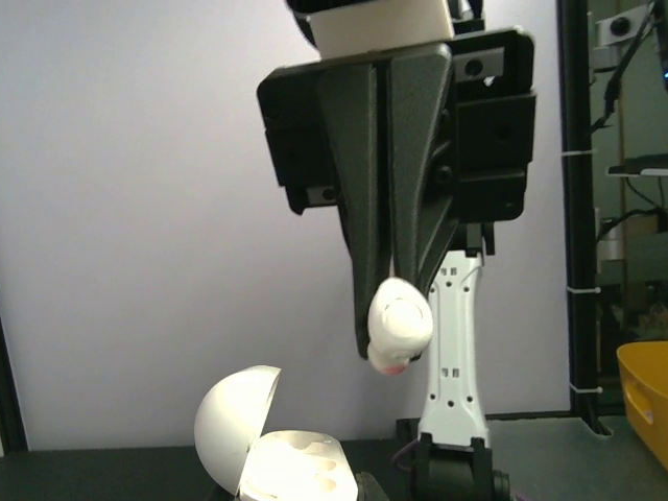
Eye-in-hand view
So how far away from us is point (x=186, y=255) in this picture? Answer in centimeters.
Close to 75.6 centimeters.
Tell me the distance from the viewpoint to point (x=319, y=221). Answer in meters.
Roughly 0.739 meters.
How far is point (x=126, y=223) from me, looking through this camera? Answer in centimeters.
The depth is 75.3 centimeters.
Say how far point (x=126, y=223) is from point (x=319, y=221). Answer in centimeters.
Straight line: 33.2 centimeters.
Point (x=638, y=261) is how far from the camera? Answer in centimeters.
Somewhere near 270.7 centimeters.
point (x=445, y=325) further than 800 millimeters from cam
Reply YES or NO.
NO.
